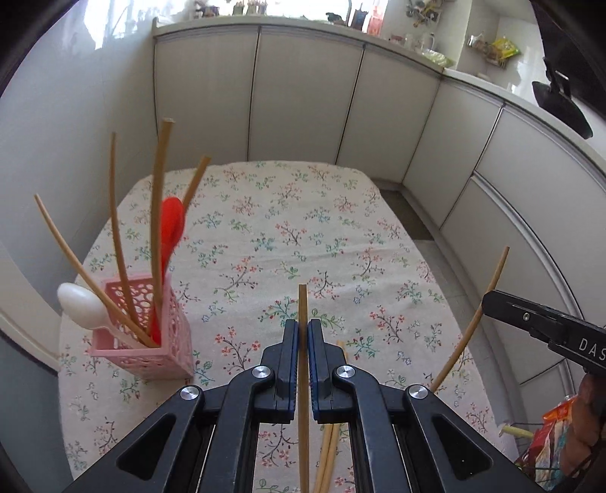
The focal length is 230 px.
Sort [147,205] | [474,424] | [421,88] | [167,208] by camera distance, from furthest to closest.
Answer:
[421,88]
[147,205]
[474,424]
[167,208]

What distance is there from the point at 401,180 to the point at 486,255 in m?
0.649

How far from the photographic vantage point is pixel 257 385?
0.241 ft

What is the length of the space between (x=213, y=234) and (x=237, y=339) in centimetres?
18.9

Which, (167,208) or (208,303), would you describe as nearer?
(167,208)

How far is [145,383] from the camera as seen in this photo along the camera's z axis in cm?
19.8

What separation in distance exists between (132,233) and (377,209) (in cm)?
49.2

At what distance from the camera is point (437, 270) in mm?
876

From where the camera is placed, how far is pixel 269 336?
0.270 metres

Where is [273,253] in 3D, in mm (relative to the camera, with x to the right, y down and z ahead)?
(-48, -20, 361)

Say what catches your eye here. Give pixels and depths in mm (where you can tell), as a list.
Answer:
- white spoon (81, 305)
- chopstick (303, 364)
- pink holder (148, 341): 181 mm
- red spoon (171, 228): 155 mm

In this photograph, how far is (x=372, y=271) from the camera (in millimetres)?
365

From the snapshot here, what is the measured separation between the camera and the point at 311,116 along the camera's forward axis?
819mm

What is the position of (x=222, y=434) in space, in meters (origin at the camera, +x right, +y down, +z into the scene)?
(-0.022, 0.046, 0.049)

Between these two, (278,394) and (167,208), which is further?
(167,208)

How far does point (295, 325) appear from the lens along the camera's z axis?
0.388ft

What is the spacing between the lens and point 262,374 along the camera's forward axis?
7.9 cm

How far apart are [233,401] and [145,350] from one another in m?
0.123
